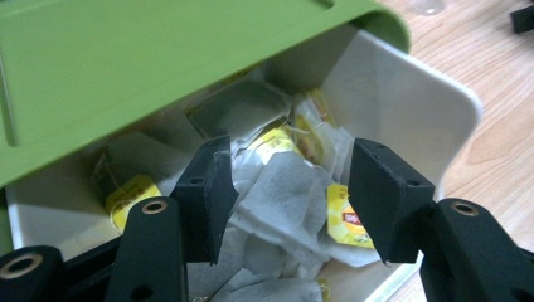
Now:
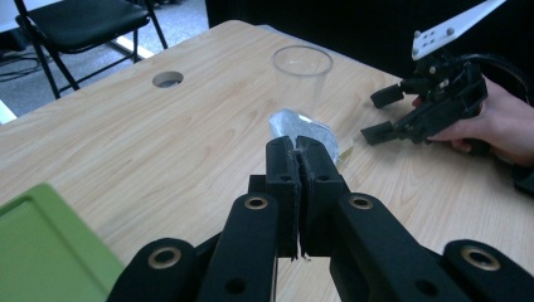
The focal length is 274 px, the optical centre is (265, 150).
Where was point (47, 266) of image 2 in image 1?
out of view
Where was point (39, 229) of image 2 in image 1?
out of view
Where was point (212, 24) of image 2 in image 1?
out of view
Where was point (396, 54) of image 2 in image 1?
out of view
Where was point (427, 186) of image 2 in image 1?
out of view
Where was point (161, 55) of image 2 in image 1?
out of view
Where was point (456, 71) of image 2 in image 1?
moved
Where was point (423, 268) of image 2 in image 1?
on the gripper
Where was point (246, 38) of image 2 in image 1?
out of view
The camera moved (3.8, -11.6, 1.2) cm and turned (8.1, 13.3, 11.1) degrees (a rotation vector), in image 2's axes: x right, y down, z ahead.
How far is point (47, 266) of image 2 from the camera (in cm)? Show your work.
Match in image 1: out of view, so can't triangulate
Depth by eye ≈ 12.4 cm
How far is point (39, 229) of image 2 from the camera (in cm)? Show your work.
Match in image 1: out of view, so can't triangulate
Depth by eye ≈ 13.6 cm
